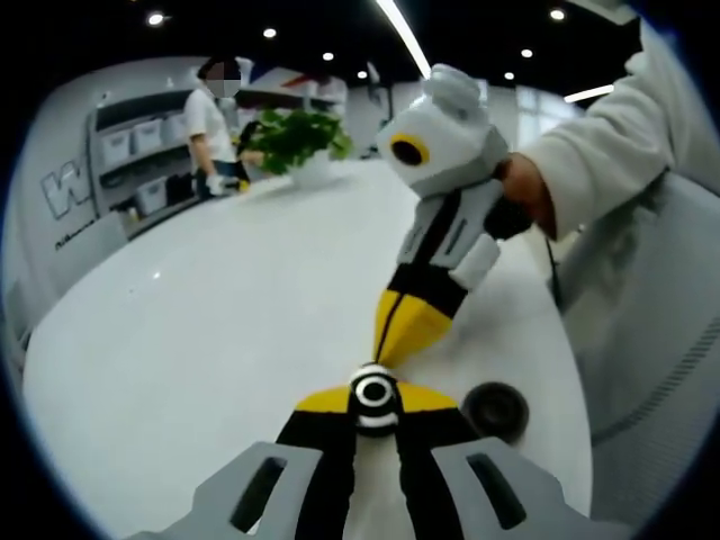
Question: So how far is pixel (x=388, y=329) from the metal wheel at pixel (x=374, y=394)?
Answer: approx 4.3cm

Question: depth of pixel (x=558, y=343) relative to the metal wheel at pixel (x=374, y=394), how much more
Answer: Close to 3.3cm.

Question: Give me the range from the camera to pixel (x=467, y=378).
Answer: About 14.3cm from the camera.

Question: From pixel (x=305, y=354), how far is pixel (x=248, y=413)?
Answer: It's about 6.4cm.

Question: Which of pixel (x=313, y=162) or pixel (x=305, y=354) is the shorter distance from the camera?
Answer: Looks like pixel (x=305, y=354).

